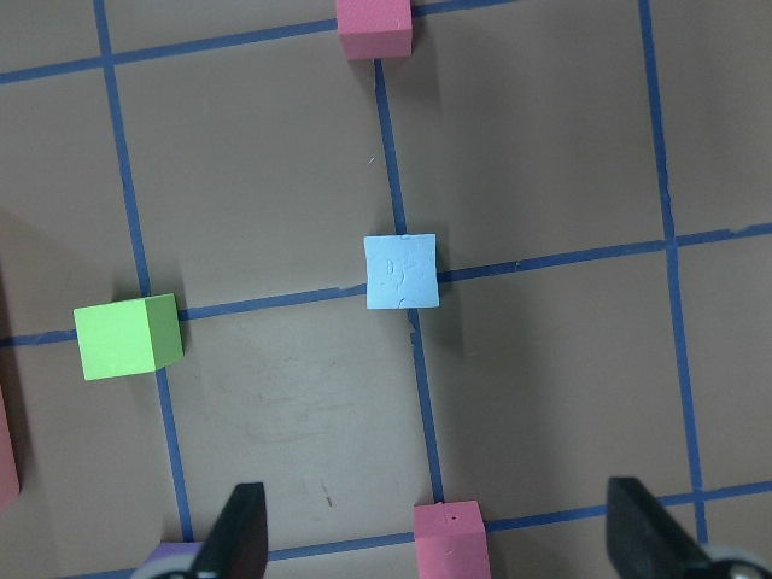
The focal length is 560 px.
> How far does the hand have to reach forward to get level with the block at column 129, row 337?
29.6cm in the pointing direction.
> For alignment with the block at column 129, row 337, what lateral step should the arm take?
22.7cm to the left, approximately.
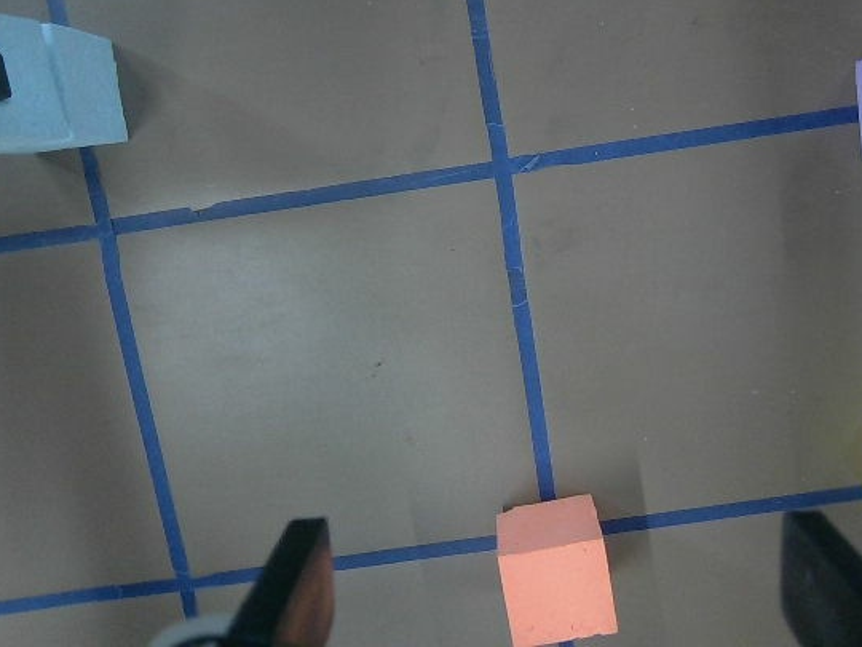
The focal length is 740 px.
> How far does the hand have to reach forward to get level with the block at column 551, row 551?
23.4cm in the pointing direction.
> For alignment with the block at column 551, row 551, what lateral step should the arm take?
1.7cm to the right, approximately.
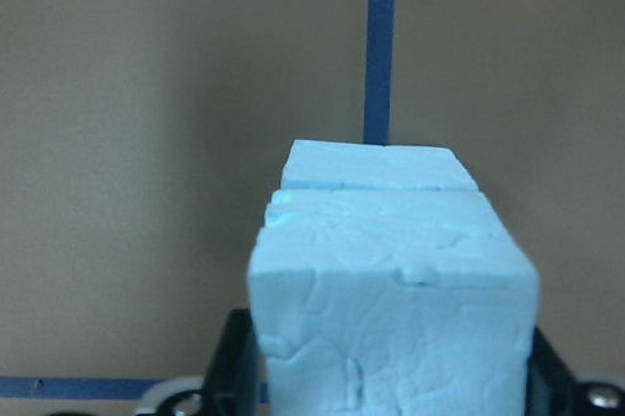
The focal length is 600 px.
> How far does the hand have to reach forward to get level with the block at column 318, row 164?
4.5cm in the pointing direction.
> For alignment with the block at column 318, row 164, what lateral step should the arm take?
1.6cm to the left, approximately.
